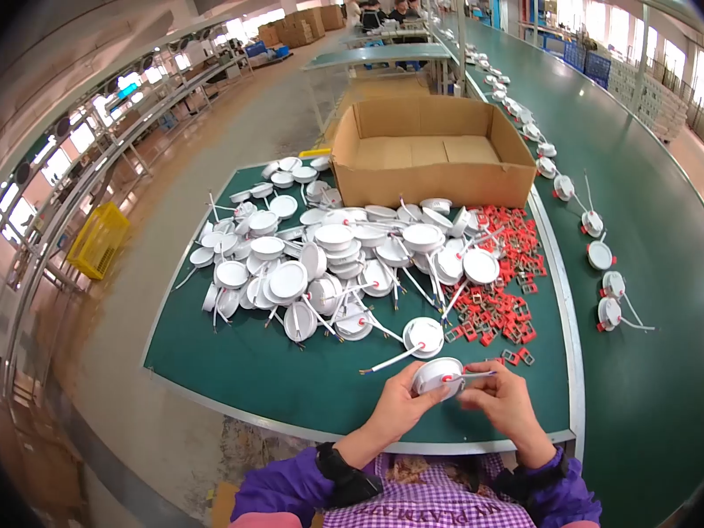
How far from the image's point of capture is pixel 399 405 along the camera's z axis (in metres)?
0.290

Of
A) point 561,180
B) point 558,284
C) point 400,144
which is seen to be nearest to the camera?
point 558,284

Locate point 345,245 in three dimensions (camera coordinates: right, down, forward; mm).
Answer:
(-12, -35, 499)

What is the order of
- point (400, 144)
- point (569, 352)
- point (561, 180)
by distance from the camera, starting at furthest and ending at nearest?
point (400, 144), point (561, 180), point (569, 352)

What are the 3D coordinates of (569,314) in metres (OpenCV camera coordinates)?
(0.441, 0.106, 0.411)

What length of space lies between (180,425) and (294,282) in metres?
1.463

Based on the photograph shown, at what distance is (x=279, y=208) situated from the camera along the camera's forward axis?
0.679m

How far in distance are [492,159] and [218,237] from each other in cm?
80.8

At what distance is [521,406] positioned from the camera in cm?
24.6

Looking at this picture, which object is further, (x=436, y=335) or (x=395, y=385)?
(x=436, y=335)

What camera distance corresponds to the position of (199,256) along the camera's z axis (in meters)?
0.632

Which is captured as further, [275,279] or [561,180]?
[561,180]

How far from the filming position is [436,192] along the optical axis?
56.4 cm

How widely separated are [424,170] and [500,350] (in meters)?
0.377

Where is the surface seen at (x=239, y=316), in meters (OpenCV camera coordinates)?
(-0.241, 0.113, 0.535)

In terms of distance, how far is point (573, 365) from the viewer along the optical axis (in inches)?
14.01

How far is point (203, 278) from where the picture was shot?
63.6 cm

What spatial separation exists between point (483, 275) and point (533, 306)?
13.1cm

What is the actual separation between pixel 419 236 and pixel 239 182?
2.232ft

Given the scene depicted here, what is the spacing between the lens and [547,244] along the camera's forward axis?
1.666ft

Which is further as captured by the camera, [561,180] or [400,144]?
[400,144]

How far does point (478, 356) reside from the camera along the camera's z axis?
0.412m

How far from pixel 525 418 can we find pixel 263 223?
0.612 meters
